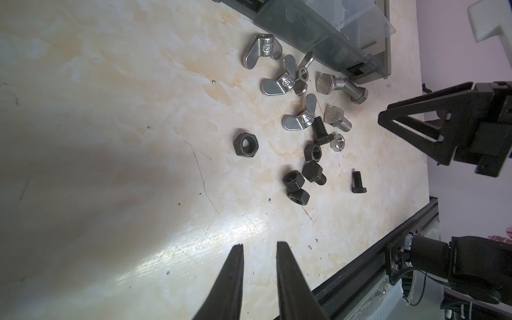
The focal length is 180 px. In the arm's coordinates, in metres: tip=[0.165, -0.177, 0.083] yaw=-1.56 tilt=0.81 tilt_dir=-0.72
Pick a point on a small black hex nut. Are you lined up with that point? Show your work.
Small black hex nut: at (244, 151)
Going straight down, the gripper lands at: (210, 224)
Offset right in the image ≈ 0.027 m
Offset up in the image ≈ 0.059 m
Image right, in the arm's axes = (cos(yaw), sin(yaw)) = (cos(-1.56), sin(-1.56)) = (0.011, -1.000)
Image up, in the arm's axes = (-sin(yaw), cos(yaw)) = (1.000, 0.011)
Move = offset right × image right + offset up × image up = 0.027 × (0.011, -1.000) + 0.059 × (1.000, 0.011) = (0.059, -0.026) m
Target = tip + move = (0.165, -0.177) + (0.059, -0.026) = (0.224, -0.203) m
Distance to move = √(0.059² + (-0.026)²) = 0.064 m
Lined up (within 0.02 m)? 0.064 ≥ 0.02, so no
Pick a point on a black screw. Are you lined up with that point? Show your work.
Black screw: at (358, 189)
Going straight down, the gripper lands at: (210, 224)
Offset right in the image ≈ 0.234 m
Offset up in the image ≈ 0.016 m
Image right, in the arm's axes = (cos(yaw), sin(yaw)) = (cos(-1.56), sin(-1.56)) = (0.011, -1.000)
Image up, in the arm's axes = (-sin(yaw), cos(yaw)) = (1.000, 0.011)
Move = offset right × image right + offset up × image up = 0.234 × (0.011, -1.000) + 0.016 × (1.000, 0.011) = (0.019, -0.234) m
Target = tip + move = (0.165, -0.177) + (0.019, -0.234) = (0.184, -0.411) m
Distance to move = √(0.019² + (-0.234)²) = 0.235 m
Lined up (within 0.02 m)? 0.235 ≥ 0.02, so no
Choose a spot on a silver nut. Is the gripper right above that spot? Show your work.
Silver nut: at (340, 138)
Going straight down, the gripper lands at: (210, 224)
Offset right in the image ≈ 0.189 m
Offset up in the image ≈ 0.088 m
Image right, in the arm's axes = (cos(yaw), sin(yaw)) = (cos(-1.56), sin(-1.56)) = (0.011, -1.000)
Image up, in the arm's axes = (-sin(yaw), cos(yaw)) = (1.000, 0.011)
Move = offset right × image right + offset up × image up = 0.189 × (0.011, -1.000) + 0.088 × (1.000, 0.011) = (0.090, -0.188) m
Target = tip + move = (0.165, -0.177) + (0.090, -0.188) = (0.255, -0.365) m
Distance to move = √(0.090² + (-0.188)²) = 0.208 m
Lined up (within 0.02 m)? 0.208 ≥ 0.02, so no
